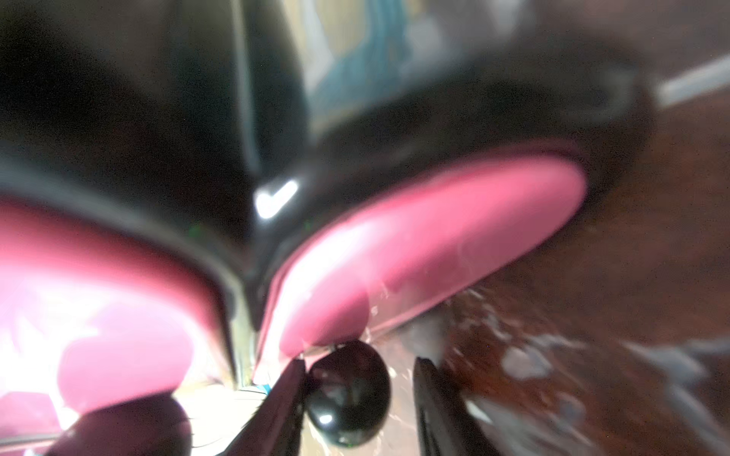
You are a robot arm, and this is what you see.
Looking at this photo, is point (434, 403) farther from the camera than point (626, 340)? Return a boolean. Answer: True
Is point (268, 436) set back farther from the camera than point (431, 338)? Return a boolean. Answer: False
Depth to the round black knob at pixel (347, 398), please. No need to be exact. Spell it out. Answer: Eight centimetres
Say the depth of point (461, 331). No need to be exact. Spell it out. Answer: Eight centimetres
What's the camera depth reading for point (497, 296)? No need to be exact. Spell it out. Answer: Seven centimetres
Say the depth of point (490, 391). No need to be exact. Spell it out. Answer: Seven centimetres
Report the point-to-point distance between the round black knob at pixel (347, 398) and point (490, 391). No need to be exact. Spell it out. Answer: Four centimetres
